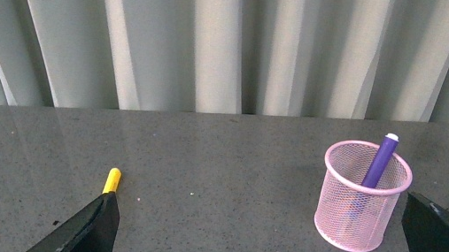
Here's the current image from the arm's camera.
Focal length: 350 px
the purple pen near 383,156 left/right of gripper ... Right
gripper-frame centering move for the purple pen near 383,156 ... 16.6 cm to the right, then 14.7 cm down
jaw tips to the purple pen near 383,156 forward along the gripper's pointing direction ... 24.5 cm
